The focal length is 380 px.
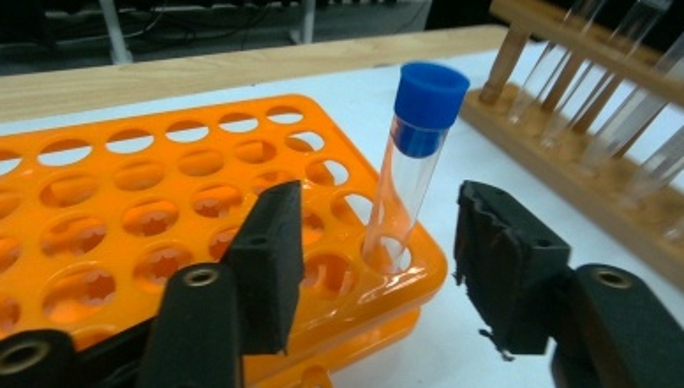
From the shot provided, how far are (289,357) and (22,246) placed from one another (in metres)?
0.088

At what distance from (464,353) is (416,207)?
0.084 metres

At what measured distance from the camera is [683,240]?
0.684ft

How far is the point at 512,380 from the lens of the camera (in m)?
0.154

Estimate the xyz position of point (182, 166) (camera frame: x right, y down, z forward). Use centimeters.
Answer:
(-6.2, -1.1, 15.1)

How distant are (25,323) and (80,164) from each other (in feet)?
0.210

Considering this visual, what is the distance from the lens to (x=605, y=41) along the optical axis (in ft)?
0.694

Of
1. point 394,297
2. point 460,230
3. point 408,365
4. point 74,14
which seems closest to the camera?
point 460,230

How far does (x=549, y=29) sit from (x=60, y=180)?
0.256 meters

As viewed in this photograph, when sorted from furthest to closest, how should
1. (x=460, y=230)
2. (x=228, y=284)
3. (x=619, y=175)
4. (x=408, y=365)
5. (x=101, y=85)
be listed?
1. (x=101, y=85)
2. (x=619, y=175)
3. (x=408, y=365)
4. (x=460, y=230)
5. (x=228, y=284)

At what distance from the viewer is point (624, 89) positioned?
0.376 meters

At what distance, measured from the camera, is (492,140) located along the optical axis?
27.9 cm

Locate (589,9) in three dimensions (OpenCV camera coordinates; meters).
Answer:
(0.141, -0.105, 0.217)

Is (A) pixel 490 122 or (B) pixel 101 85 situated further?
(B) pixel 101 85

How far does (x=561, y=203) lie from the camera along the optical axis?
0.789ft

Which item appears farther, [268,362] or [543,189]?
[543,189]

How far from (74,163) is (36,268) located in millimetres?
48

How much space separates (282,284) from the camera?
0.256 ft

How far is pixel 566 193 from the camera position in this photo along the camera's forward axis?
240 mm

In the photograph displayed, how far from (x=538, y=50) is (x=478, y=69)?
0.378ft

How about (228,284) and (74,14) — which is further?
(74,14)

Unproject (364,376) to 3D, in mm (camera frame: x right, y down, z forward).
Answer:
(9, 71, 148)

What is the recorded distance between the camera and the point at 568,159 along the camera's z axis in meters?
0.251
